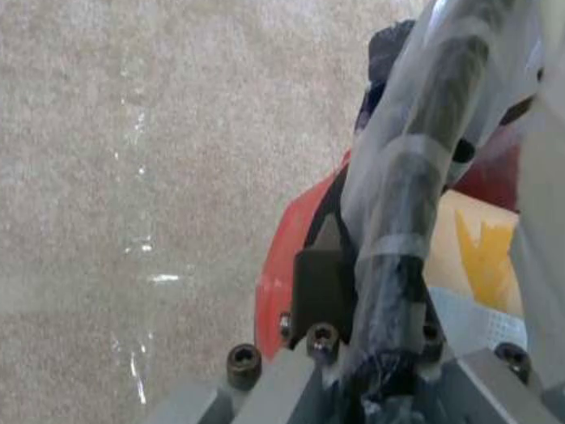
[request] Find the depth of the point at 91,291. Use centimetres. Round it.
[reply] 37
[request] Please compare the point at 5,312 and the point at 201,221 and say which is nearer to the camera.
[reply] point at 5,312
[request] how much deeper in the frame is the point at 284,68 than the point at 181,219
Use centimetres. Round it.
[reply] 13
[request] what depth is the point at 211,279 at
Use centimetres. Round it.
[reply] 42
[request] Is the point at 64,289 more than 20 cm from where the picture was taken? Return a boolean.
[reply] True
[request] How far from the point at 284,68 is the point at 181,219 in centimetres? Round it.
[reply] 23
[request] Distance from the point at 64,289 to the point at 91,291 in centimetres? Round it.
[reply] 2
